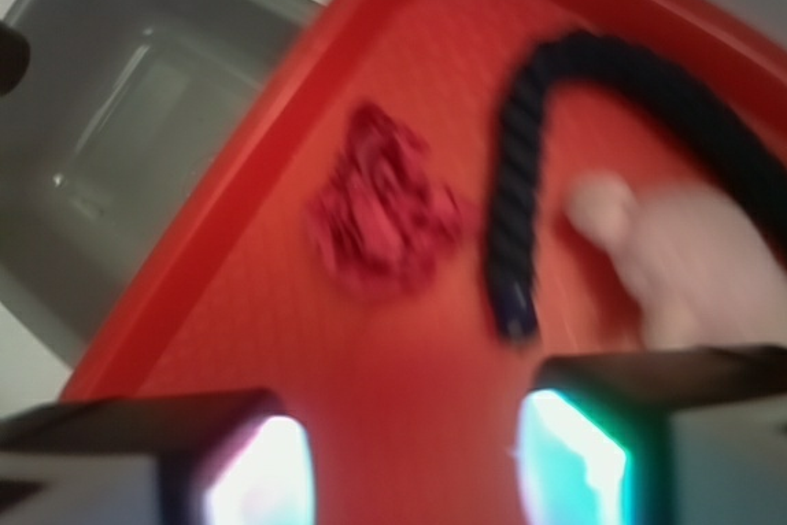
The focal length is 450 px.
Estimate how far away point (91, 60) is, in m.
0.214
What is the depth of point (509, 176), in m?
0.144
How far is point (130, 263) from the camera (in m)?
0.204
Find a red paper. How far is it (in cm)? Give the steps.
Location: (381, 225)
Edge pixels: (327, 268), (425, 159)
Apparent size = √((425 − 327)² + (268 − 159)²) = 147 px
True size ≈ 5.0 cm
Depth = focal length × true size ÷ apparent size = 450 × 5.0 ÷ 147 = 15.3 cm
